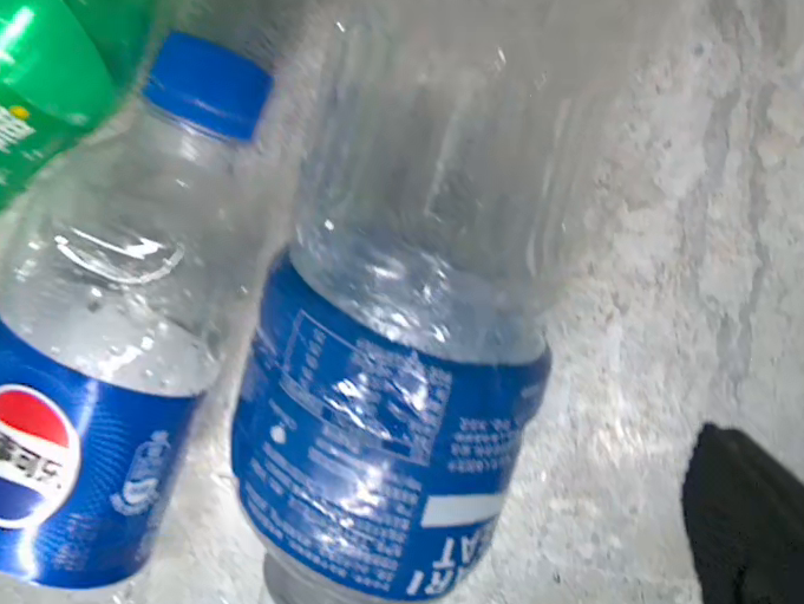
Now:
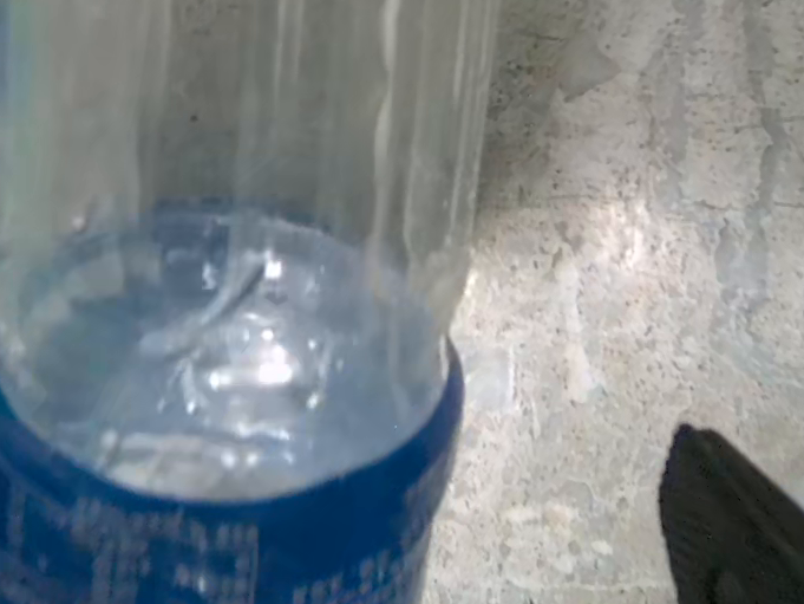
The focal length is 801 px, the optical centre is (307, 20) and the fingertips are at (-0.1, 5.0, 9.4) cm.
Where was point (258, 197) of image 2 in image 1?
[463, 208]
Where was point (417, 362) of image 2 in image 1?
[534, 324]
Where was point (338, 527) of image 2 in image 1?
[487, 394]
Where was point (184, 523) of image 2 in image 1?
[414, 362]
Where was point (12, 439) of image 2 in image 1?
[313, 305]
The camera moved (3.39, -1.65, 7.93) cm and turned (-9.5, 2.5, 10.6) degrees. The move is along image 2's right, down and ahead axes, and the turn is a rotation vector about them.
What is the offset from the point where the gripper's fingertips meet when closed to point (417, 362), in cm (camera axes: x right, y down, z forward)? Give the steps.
Match in image 1: (534, 324)
Lens distortion: small
Corrected for the turn = (534, 324) rotated by (9.5, -2.5, -10.6) degrees = (525, 137)
Shift in y = 137 - 362 = -225 px
Pixels from centre = 137 - 20 = 117 px
Depth = (focal length · move down - pixels from centre · move ahead) / shift = (801 · (-1.65) - 117 · 7.93) / (-225) = (-1321.65 - 927.81) / (-225) = -2249.46 / (-225) = 10.0 cm
Right of the camera ≈ 1.4 cm
Down from the camera ≈ 4.0 cm
Offset = (right, down, depth) - fingertips = (1.4, 4.0, 10.0) - (-0.1, 5.0, 9.4) = (1.5, -1.0, 0.6) cm
Between the fingers? maybe
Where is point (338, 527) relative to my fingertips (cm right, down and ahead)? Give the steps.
Match in image 1: (487, 394)
Lens distortion: small
Corrected for the turn = (487, 394) rotated by (9.5, -2.5, -10.6) degrees = (491, 208)
Shift in y = 208 - 527 = -319 px
Pixels from centre = 208 - 20 = 188 px
Depth = (focal length · move down - pixels from centre · move ahead) / shift = (801 · (-1.65) - 188 · 7.93) / (-319) = (-1321.65 - 1490.84) / (-319) = -2812.49 / (-319) = 8.8 cm
Right of the camera ≈ 0.3 cm
Down from the camera ≈ 5.2 cm
Offset = (right, down, depth) - fingertips = (0.3, 5.2, 8.8) - (-0.1, 5.0, 9.4) = (0.4, 0.2, -0.6) cm
Between the fingers? yes
